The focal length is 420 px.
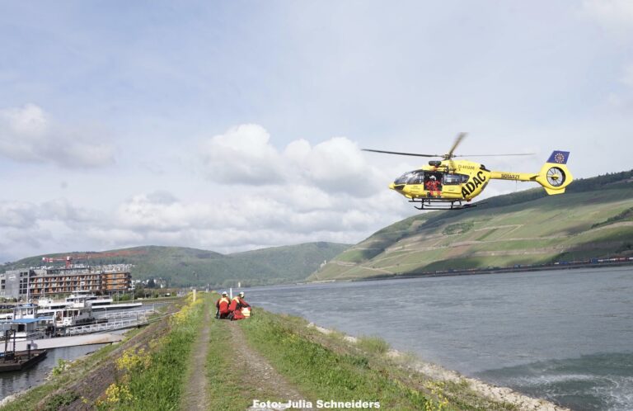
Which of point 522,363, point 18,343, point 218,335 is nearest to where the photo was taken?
point 218,335

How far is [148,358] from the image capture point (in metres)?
19.5

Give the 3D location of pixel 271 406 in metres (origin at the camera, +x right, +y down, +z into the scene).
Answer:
(-1.46, 6.50, 13.62)

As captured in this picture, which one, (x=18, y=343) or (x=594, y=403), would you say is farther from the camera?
(x=18, y=343)

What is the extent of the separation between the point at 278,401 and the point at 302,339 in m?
12.2

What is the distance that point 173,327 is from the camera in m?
34.2

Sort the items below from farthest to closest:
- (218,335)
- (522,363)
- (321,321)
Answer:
(321,321) → (522,363) → (218,335)

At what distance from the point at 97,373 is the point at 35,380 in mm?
20883

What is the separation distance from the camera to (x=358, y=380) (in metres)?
16.8

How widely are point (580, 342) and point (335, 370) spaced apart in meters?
32.3

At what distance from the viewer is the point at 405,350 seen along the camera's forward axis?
3994 centimetres

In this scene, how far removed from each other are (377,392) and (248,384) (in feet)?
16.1

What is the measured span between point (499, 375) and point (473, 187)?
45.5 feet

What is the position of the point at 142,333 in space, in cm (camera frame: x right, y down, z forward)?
(-1980, 1447, 4778)

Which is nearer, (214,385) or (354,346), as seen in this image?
(214,385)

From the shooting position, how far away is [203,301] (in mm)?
71625

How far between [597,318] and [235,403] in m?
51.5

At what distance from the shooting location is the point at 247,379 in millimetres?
16906

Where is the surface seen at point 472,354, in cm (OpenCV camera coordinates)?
(1396, 1330, 3759)

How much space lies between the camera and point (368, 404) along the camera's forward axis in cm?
1398

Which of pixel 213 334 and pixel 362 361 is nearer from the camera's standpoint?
pixel 362 361

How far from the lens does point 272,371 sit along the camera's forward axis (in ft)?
59.6

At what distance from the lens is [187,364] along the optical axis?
65.0 feet
